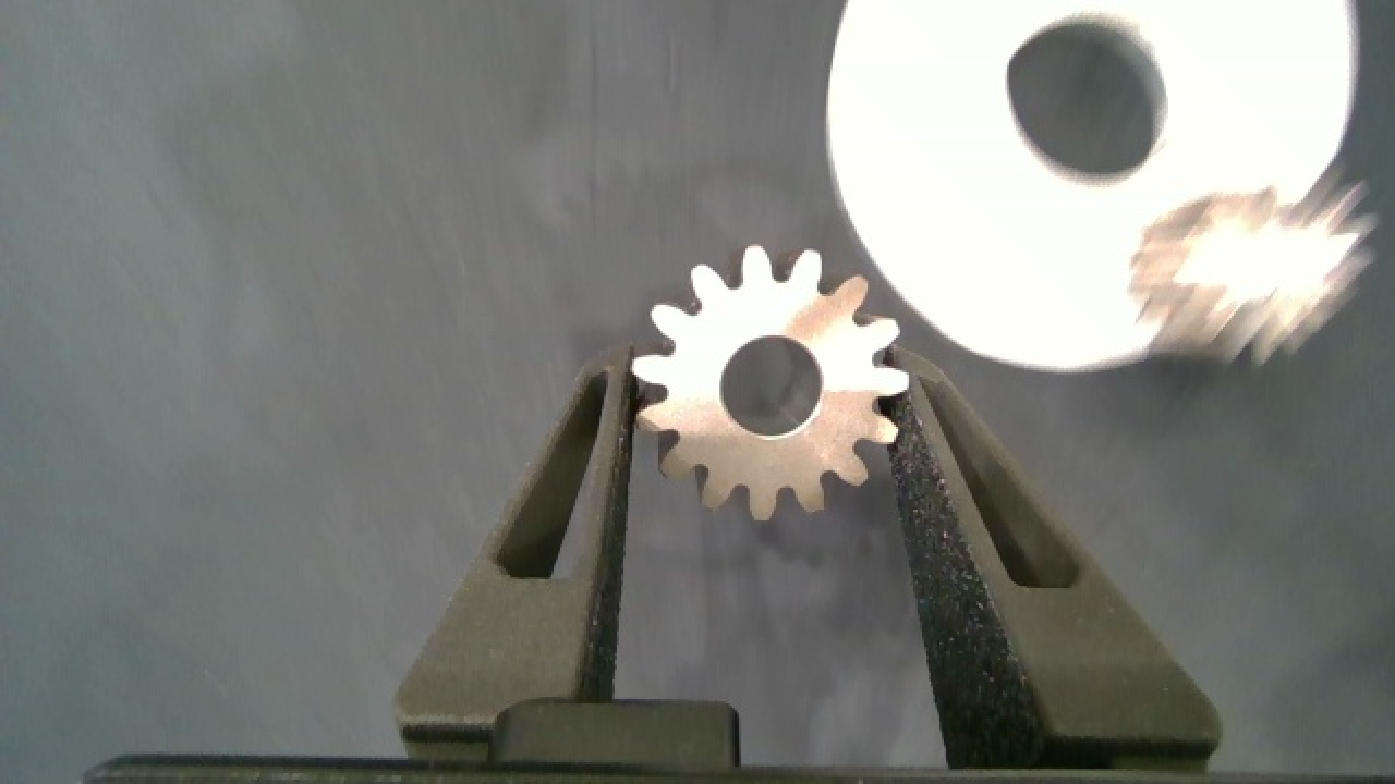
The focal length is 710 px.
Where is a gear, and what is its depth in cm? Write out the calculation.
Pixel: (768, 308)
Edges: (747, 252), (788, 485)
Apparent span = √((788 − 747)² + (485 − 252)²) = 237 px
Actual span ≈ 3.5 cm
Depth = focal length × actual span ÷ apparent span = 710 × 3.5 ÷ 237 = 10.5 cm
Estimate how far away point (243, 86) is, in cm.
17.7
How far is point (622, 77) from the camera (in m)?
0.183
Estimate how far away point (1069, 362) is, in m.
0.199
